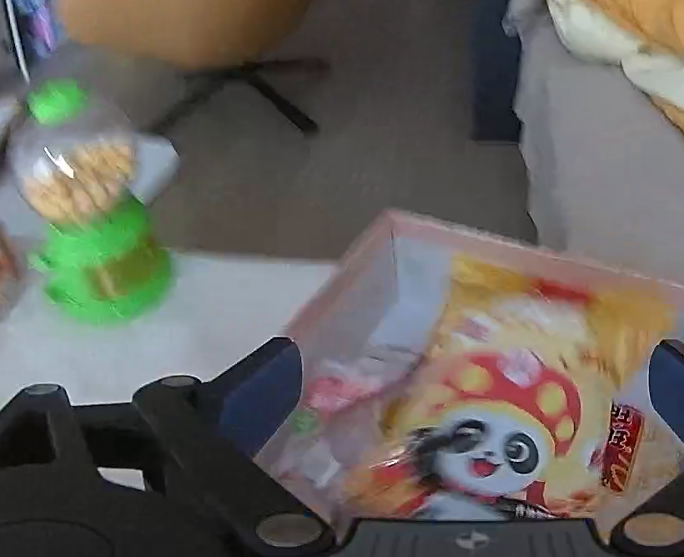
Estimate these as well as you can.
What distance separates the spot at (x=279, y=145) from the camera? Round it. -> approximately 5 feet
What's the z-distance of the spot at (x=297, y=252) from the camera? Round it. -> approximately 4 feet
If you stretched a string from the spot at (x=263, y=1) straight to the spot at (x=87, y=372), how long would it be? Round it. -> approximately 4 feet
